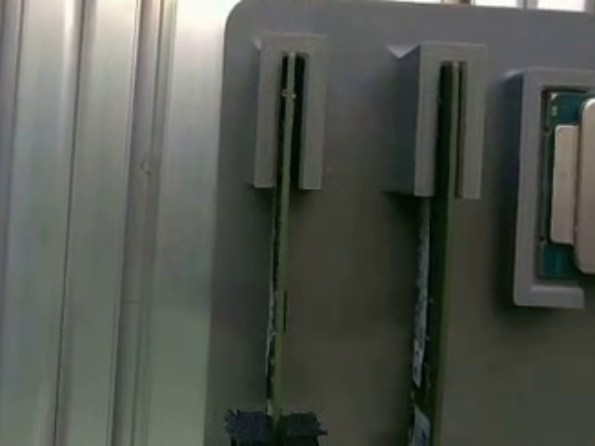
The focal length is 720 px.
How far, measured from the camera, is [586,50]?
19.0cm

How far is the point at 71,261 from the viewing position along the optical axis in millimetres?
189

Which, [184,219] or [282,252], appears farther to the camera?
[184,219]

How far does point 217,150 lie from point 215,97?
0.046 feet

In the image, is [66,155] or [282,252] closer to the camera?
[282,252]

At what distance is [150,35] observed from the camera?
7.43 inches

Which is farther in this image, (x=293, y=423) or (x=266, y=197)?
(x=266, y=197)

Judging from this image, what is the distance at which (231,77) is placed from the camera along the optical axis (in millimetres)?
183

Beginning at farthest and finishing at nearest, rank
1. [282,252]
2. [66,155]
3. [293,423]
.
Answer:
1. [66,155]
2. [282,252]
3. [293,423]

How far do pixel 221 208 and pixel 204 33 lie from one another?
1.84 inches

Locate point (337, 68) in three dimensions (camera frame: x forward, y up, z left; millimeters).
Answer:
(185, 40, -10)

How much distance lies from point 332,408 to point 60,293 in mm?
77

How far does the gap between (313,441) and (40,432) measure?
9.0cm

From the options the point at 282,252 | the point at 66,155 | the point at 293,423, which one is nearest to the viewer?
the point at 293,423

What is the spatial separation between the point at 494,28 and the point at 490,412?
9.9cm

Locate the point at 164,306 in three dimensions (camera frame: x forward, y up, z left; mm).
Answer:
(190, -22, 35)

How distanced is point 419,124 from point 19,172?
4.14 inches

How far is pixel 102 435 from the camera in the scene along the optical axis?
0.633ft

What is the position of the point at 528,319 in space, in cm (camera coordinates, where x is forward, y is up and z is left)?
(19.1, -2.4, -5.9)

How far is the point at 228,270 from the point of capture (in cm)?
18.6

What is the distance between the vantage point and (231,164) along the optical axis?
18.5 centimetres

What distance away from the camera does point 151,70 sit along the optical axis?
18.9 centimetres

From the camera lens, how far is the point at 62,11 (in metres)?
0.185
